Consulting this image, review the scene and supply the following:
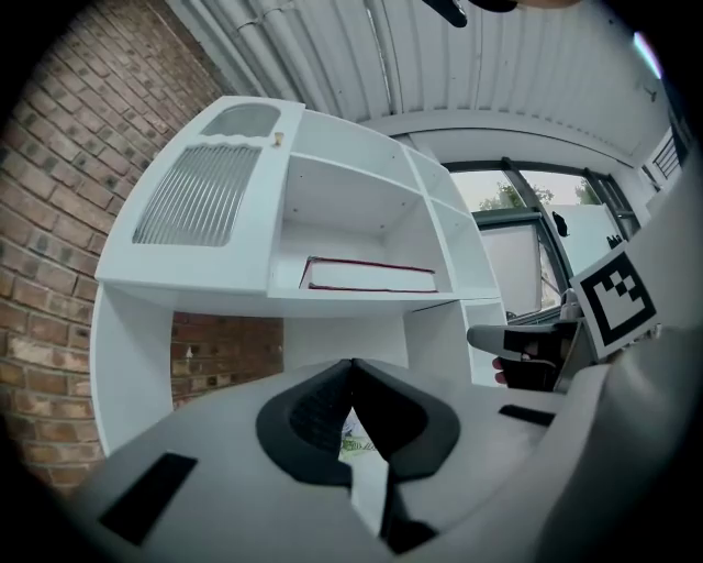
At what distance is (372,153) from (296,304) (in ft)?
2.328

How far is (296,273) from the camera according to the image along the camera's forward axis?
1.647 ft

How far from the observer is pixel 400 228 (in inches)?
22.74

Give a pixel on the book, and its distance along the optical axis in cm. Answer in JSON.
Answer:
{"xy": [369, 274], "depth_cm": 28.8}

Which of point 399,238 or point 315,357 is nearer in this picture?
point 399,238

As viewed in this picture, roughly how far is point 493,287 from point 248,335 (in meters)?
1.045

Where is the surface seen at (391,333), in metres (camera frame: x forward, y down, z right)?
(0.918, 0.323, 0.231)

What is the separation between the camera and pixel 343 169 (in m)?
0.380

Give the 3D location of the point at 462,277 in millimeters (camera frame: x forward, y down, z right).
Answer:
(629, -1, 473)

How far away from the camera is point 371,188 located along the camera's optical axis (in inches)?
17.57

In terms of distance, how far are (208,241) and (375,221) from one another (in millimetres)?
519

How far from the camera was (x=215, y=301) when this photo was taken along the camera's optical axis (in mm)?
228

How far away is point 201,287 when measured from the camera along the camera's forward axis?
0.554 feet

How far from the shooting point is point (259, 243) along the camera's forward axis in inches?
8.38

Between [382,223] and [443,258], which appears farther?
[382,223]

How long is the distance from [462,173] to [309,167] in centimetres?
201.3

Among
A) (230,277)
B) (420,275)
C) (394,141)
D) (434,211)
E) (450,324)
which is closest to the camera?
(230,277)

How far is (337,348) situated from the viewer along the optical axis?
35.86 inches
